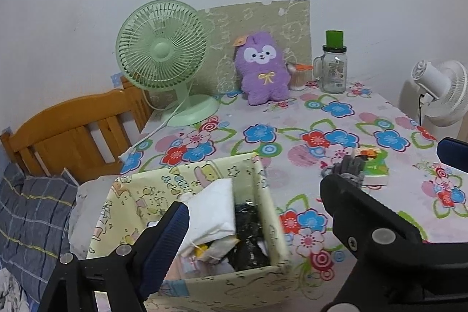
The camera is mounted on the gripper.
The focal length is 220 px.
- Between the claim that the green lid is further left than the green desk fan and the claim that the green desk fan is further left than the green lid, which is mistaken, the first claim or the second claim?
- the first claim
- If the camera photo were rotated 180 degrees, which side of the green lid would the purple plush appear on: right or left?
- right
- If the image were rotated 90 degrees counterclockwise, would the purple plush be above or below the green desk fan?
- above
